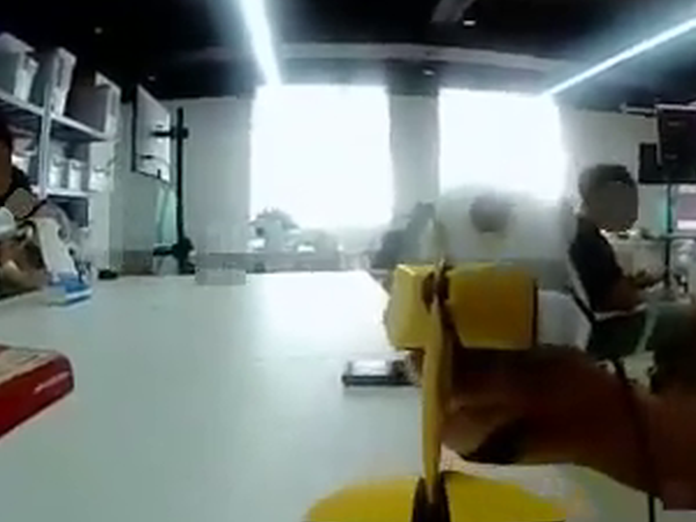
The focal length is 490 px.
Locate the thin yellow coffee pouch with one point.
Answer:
(437, 383)

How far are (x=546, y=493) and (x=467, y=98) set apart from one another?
17.364 ft

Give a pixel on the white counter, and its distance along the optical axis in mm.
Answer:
(158, 476), 361 mm

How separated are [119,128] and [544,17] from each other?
4327mm

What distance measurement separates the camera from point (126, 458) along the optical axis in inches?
15.29

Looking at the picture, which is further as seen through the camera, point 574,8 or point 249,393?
point 574,8

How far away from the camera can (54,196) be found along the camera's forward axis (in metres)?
3.333

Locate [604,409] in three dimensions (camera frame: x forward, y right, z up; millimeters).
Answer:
(248, 145, -88)

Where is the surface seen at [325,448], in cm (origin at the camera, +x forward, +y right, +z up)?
(42.0, -2.5, -16.7)

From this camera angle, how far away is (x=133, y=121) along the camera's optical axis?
1.854 m

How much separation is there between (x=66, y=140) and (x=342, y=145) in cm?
283.6

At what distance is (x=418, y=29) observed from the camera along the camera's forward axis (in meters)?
4.322

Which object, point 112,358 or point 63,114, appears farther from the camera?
point 63,114

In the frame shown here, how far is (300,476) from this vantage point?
1.213ft

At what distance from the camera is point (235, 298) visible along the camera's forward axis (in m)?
1.329

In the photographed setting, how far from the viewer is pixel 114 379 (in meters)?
0.607

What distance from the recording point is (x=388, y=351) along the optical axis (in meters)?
0.750

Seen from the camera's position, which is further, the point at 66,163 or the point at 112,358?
the point at 66,163

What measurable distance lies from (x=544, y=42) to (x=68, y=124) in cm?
446.8
